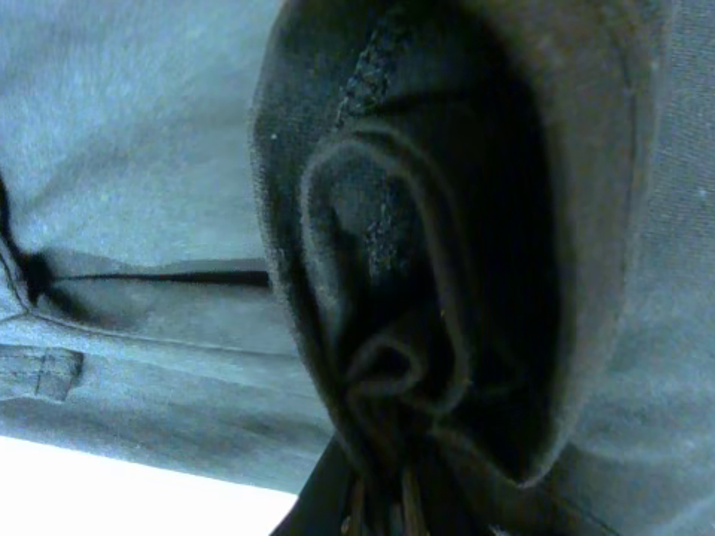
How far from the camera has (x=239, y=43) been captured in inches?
5.18

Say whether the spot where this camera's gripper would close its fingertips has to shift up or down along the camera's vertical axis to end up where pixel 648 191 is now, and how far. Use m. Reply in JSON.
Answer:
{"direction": "up", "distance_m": 0.056}

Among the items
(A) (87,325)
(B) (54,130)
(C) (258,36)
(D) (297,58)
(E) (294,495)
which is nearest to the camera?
(D) (297,58)

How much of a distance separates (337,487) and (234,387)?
133 mm

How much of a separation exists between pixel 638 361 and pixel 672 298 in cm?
2.3

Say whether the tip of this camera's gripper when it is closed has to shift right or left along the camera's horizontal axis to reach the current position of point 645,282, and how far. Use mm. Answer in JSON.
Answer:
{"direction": "right", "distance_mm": 82}

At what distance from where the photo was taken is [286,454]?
0.200 m

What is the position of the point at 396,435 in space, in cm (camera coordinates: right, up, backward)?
(0.7, -2.9, -8.2)

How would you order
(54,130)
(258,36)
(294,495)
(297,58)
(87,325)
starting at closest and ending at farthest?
(297,58)
(258,36)
(54,130)
(87,325)
(294,495)

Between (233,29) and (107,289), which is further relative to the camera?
(107,289)

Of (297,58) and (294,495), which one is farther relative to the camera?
(294,495)

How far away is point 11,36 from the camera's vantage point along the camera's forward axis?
0.144 metres

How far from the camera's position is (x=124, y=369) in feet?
0.637

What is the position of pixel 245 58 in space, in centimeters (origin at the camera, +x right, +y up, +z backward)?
(-3.0, 5.7, -13.3)

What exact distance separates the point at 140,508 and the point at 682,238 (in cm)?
24.7

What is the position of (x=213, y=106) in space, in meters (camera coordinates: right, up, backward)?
(-0.041, 0.046, -0.140)

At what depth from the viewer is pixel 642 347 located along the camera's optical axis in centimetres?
14.8

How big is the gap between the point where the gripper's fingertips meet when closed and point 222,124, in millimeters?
100

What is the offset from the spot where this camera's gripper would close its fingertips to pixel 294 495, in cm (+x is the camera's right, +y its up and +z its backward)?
(-3.2, -6.3, -11.4)

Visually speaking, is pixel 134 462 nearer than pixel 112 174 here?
No

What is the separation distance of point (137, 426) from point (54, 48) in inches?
5.71

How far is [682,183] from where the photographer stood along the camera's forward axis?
0.129 m

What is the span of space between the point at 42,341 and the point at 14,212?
2.04 inches

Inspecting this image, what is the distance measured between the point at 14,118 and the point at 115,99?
1.41 inches

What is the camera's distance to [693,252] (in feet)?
0.446

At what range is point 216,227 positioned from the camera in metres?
0.159

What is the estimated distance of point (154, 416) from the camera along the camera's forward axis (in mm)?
203
